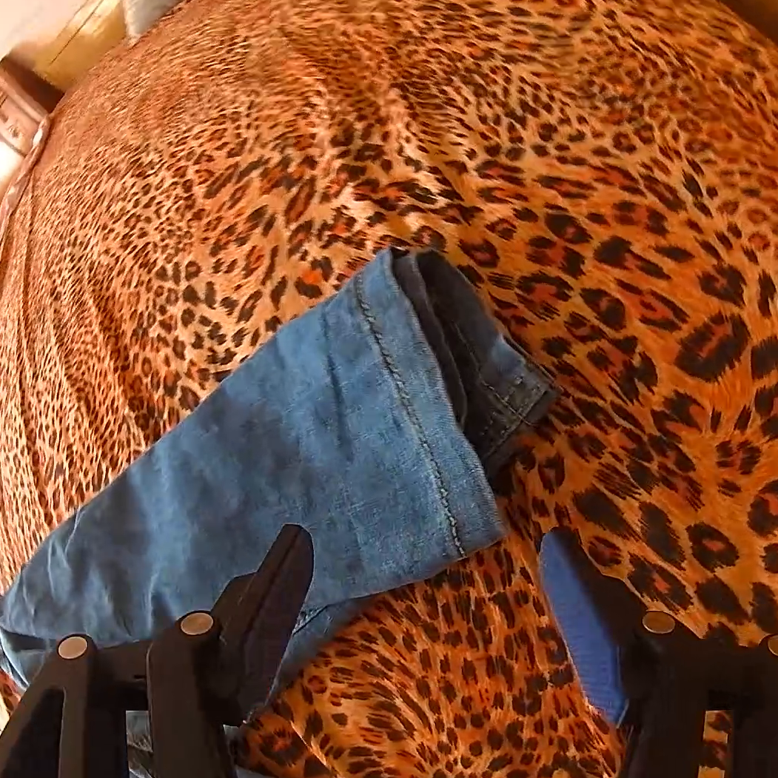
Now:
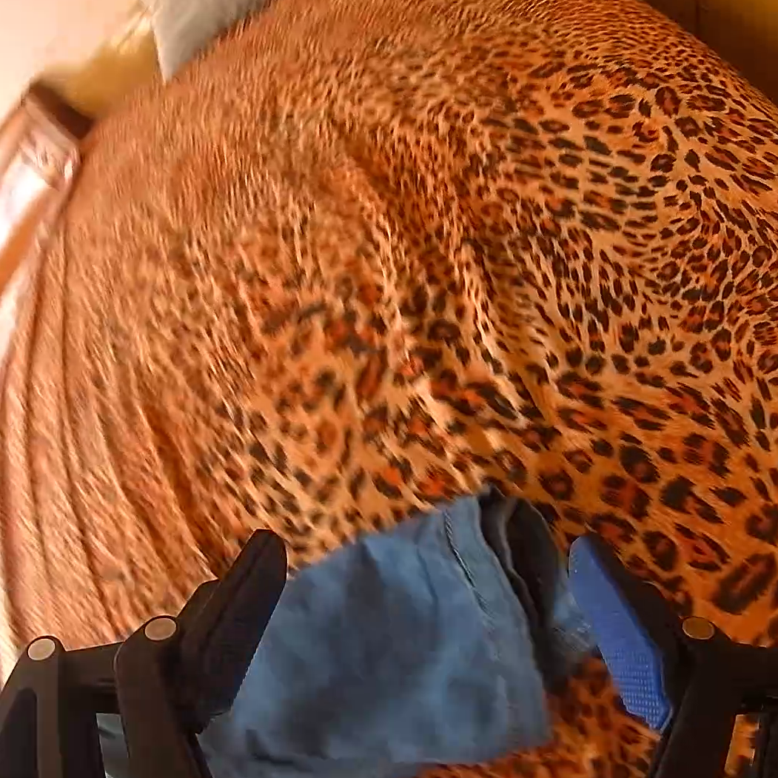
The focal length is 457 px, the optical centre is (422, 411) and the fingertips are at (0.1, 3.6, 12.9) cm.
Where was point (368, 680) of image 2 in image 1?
[277, 496]
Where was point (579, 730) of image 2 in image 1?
[536, 545]
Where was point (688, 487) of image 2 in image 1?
[624, 245]
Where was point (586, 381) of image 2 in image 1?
[506, 166]
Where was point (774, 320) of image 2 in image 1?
[698, 116]
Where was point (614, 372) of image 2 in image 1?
[533, 157]
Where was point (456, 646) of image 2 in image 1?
[371, 428]
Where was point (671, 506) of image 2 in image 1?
[609, 263]
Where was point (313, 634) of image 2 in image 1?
[224, 449]
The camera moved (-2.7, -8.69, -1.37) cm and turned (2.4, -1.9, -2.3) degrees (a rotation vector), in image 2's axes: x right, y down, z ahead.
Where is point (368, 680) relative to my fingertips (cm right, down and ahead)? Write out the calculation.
Same point in image 1: (277, 496)
Lens distortion: too large to triangulate
Estimated depth ≈ 17.9 cm
Right of the camera ≈ -2.4 cm
Down from the camera ≈ 12.1 cm
From the fingertips = (right, down, depth) - fingertips = (-2.4, 12.1, 17.9) - (0.1, 3.6, 12.9) = (-2.5, 8.5, 5.0) cm
Between the fingers? no
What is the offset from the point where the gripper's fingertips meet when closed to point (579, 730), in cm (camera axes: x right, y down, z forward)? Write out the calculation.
Same point in image 1: (536, 545)
Lens distortion: too large to triangulate
Estimated depth ≈ 15.3 cm
Right of the camera ≈ 6.8 cm
Down from the camera ≈ 13.8 cm
From the fingertips = (right, down, depth) - fingertips = (6.8, 13.8, 15.3) - (0.1, 3.6, 12.9) = (6.7, 10.2, 2.4) cm
Between the fingers? no
